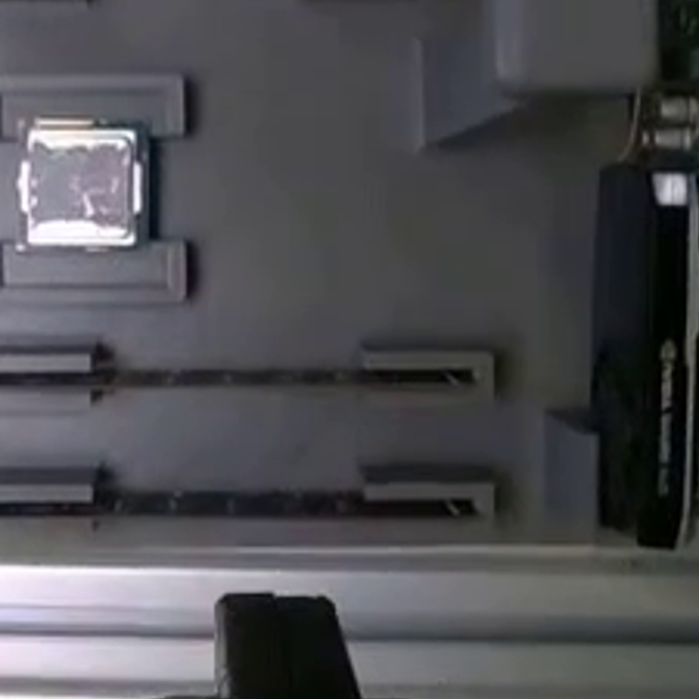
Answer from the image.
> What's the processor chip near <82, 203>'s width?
I'd say 35 mm.
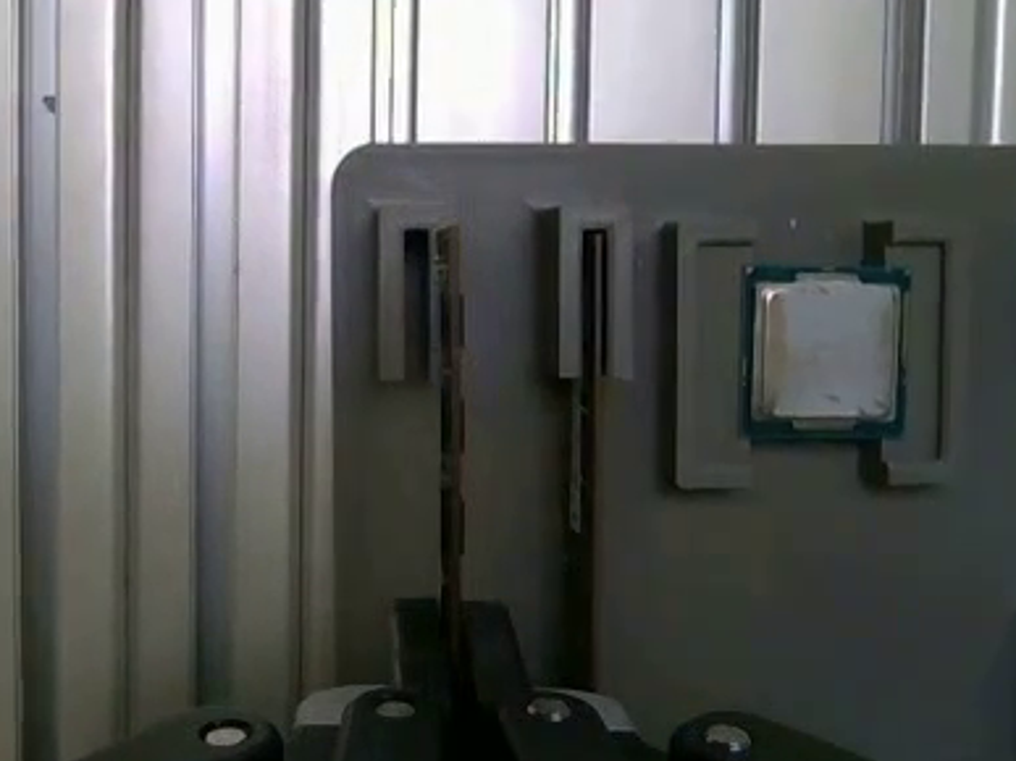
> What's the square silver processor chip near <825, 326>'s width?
I'd say 32 mm.
